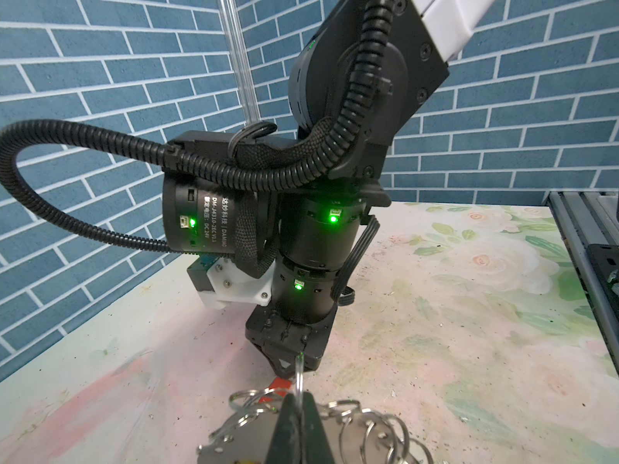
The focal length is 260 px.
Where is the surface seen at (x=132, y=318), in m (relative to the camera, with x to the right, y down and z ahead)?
(-0.311, 0.142, 0.431)

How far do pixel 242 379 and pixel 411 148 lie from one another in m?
0.596

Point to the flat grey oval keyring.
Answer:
[241, 437]

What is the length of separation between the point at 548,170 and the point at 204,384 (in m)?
0.720

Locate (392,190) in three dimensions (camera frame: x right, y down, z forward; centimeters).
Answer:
(22.1, -9.9, 72.6)

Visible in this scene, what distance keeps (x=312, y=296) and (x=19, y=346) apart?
0.538 m

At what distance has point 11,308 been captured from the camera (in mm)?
380

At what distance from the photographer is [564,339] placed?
29.4 centimetres

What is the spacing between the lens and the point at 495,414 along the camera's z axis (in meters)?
0.238

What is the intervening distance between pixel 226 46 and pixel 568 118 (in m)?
0.766

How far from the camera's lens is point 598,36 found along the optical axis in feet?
1.523

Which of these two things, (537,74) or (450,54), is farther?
(537,74)

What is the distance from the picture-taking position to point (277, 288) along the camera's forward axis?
186 mm

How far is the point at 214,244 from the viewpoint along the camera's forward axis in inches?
5.41

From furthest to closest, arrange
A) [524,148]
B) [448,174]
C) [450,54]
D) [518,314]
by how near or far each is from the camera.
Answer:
[448,174]
[524,148]
[518,314]
[450,54]

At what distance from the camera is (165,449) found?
0.245m

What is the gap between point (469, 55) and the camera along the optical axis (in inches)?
21.23

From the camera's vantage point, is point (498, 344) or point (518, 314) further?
point (518, 314)
